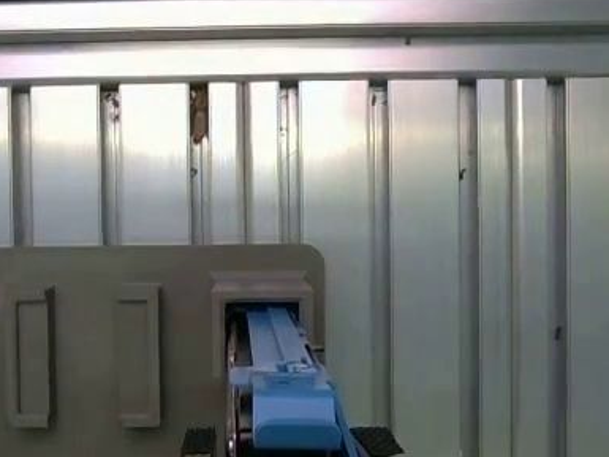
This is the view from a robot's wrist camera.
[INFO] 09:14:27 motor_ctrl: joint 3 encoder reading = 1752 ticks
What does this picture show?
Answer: A blue and black gripper reaches over a grey-brown plate with rectangular slots, which lies on a ribbed silver metal surface.
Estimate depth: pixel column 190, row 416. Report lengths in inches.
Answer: 10.7
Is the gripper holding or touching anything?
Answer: It doesn't appear to be gripping a loose object, though its end reaches the framed slot in the grey-brown plate or hangs just over it.
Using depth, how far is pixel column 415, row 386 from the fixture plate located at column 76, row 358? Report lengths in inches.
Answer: 5.9
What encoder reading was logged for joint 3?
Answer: The logged encoder reading for joint 3 was 1752 ticks.
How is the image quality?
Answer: Slightly soft, with bright reflections on the metal
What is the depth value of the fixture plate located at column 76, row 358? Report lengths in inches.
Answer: 10.5
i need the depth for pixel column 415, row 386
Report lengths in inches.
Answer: 11.4
